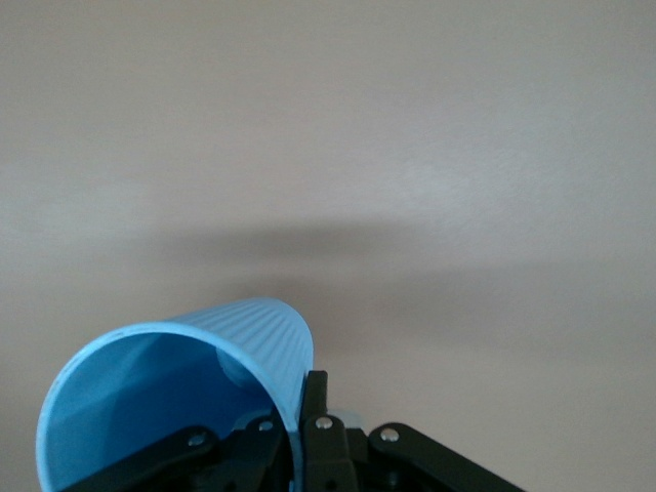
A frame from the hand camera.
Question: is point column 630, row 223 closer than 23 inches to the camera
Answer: Yes.

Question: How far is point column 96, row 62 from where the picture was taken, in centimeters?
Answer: 33.6 centimeters.

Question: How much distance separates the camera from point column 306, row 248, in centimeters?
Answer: 33.0 centimeters.

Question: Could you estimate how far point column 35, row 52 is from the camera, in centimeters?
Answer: 34.1 centimeters.

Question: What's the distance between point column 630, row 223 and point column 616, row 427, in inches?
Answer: 6.4 inches.

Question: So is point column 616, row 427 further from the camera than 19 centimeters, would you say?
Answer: Yes.

